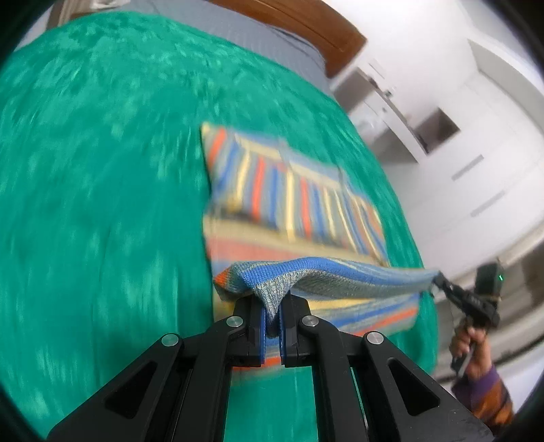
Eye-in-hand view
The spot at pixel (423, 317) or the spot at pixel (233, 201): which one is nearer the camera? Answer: the spot at pixel (233, 201)
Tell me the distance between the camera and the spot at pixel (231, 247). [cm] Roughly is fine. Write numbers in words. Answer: twenty-one centimetres
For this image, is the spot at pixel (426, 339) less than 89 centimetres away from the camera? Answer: yes
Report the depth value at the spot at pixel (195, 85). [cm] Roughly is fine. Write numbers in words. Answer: thirty-two centimetres
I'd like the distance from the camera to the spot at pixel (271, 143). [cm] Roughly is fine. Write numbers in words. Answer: thirty-five centimetres
